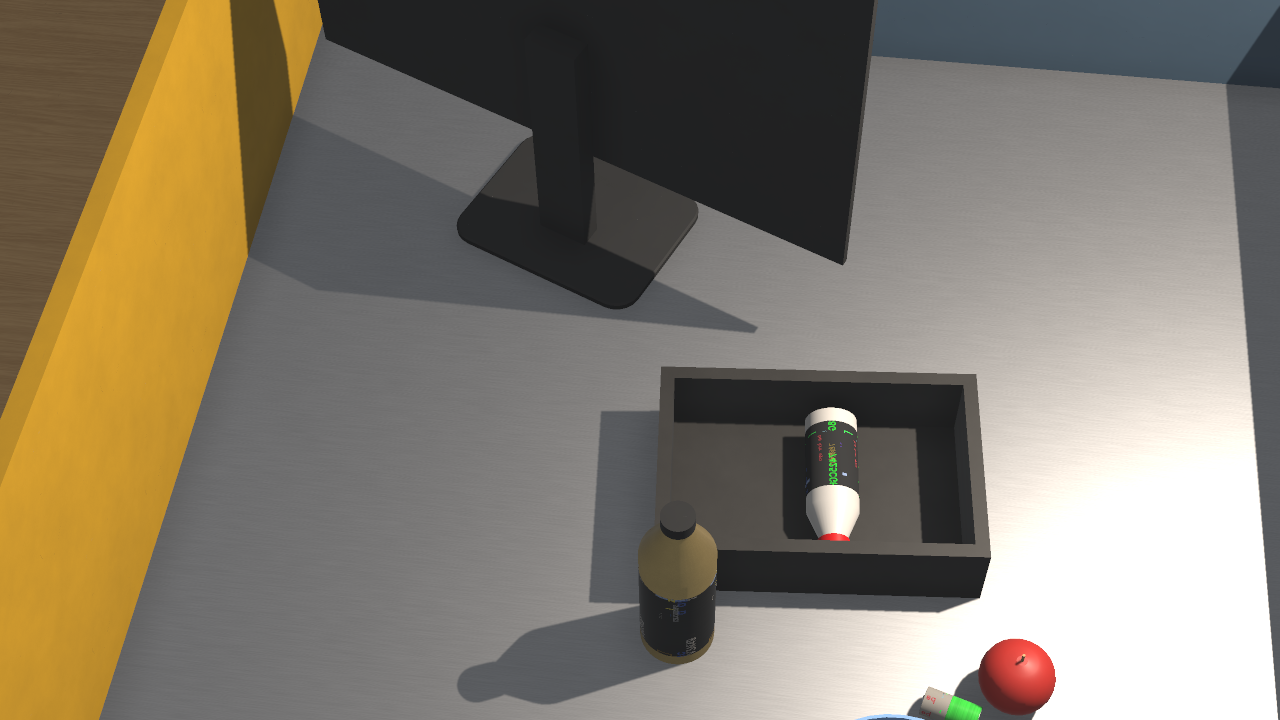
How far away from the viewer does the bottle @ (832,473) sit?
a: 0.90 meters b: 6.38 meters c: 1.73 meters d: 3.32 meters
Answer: c
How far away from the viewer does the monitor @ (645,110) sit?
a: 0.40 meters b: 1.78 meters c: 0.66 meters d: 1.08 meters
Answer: b
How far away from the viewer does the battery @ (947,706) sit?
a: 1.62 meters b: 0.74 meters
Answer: a
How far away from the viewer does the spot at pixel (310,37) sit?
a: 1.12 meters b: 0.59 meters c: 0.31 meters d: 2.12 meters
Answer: d
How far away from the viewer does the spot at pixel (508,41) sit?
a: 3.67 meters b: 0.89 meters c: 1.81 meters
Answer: c
